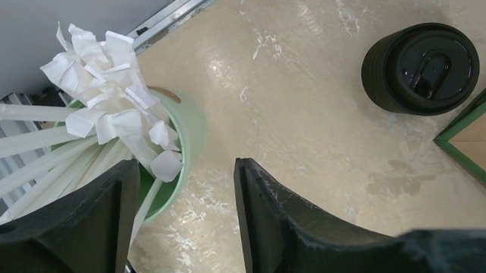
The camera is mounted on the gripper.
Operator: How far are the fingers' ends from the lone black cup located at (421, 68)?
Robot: 26.6 cm
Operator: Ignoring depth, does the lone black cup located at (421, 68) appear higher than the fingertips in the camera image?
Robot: yes
